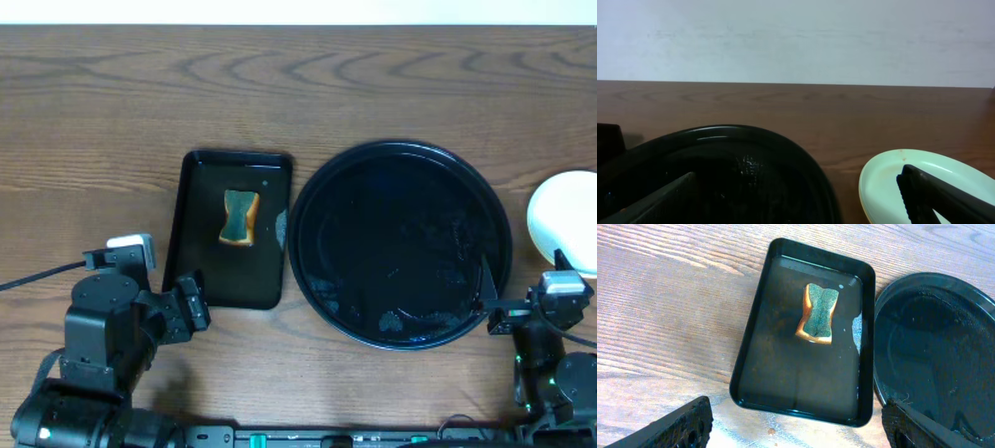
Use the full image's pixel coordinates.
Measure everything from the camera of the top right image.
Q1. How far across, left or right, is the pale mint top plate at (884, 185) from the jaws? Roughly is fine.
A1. 13 cm right

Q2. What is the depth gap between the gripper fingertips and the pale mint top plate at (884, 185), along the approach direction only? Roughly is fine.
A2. around 15 cm

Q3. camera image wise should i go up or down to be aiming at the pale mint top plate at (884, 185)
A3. down

